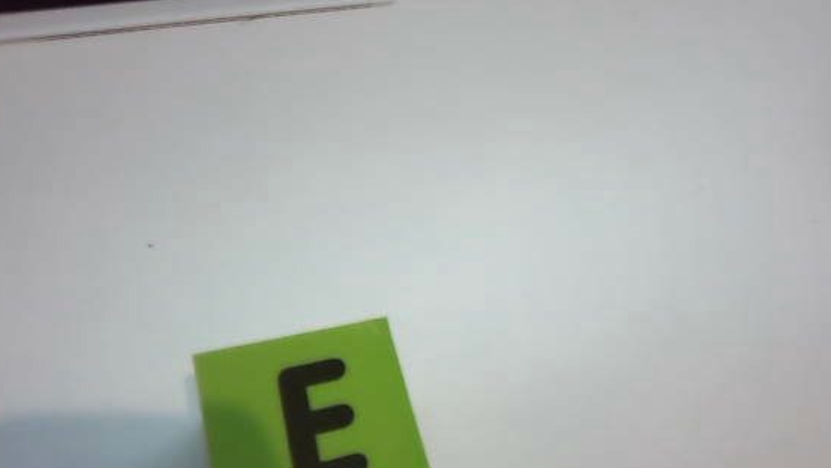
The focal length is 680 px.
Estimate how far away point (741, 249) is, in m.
0.282
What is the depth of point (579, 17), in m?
0.326
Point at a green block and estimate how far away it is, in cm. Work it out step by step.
Position in the image: (318, 458)
Edges: (212, 467), (416, 427)
Span in the image = √((416 − 212)² + (467 − 427)²) = 208 px
Physical span ≈ 4.8 cm
Distance = focal length × physical span / span in the image = 680 × 4.8 / 208 = 15.7 cm
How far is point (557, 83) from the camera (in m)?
0.303
